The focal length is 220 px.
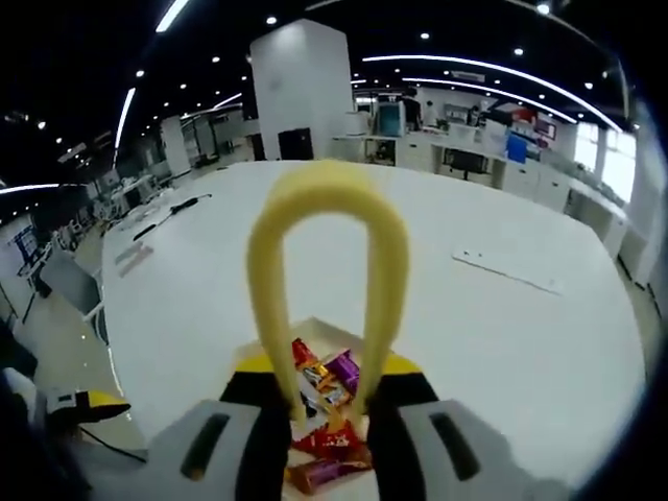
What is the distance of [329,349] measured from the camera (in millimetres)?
257

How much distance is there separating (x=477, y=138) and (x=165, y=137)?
21.076 ft

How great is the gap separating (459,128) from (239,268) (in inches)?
87.64

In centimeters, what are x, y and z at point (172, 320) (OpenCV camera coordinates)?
(-28.5, 12.0, 31.0)

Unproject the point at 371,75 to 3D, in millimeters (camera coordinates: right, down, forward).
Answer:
(1092, -4868, 4469)

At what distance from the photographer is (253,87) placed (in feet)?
7.978

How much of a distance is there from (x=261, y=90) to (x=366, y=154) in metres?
1.902

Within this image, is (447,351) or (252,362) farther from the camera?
(447,351)

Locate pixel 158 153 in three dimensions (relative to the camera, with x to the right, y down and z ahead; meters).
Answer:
(-4.380, -2.548, 3.864)

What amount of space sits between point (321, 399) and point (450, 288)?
0.266 metres

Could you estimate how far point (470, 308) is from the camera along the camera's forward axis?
0.951 ft

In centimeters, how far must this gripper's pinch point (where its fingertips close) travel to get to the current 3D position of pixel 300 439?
13.4

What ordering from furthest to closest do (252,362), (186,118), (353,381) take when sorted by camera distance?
(186,118)
(353,381)
(252,362)

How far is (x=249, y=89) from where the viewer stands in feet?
8.135

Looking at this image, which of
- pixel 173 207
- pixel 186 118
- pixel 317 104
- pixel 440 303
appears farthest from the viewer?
pixel 186 118

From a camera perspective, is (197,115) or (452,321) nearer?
(452,321)

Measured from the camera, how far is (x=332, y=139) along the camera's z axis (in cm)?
269.3

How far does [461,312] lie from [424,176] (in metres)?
0.715

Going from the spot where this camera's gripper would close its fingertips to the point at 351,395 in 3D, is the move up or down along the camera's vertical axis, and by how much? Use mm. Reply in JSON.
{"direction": "down", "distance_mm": 91}

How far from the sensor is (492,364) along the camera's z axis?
8.11 inches

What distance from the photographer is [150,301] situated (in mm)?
351

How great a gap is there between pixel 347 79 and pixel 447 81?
143.31 inches

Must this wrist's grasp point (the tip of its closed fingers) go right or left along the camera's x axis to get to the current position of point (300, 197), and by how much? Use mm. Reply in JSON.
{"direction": "left", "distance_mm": 17}

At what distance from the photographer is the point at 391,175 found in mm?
845

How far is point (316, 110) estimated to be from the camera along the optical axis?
2.349 m

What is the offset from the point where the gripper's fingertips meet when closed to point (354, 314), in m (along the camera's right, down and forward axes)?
(0.023, 0.032, 0.183)

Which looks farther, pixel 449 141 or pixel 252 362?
pixel 449 141
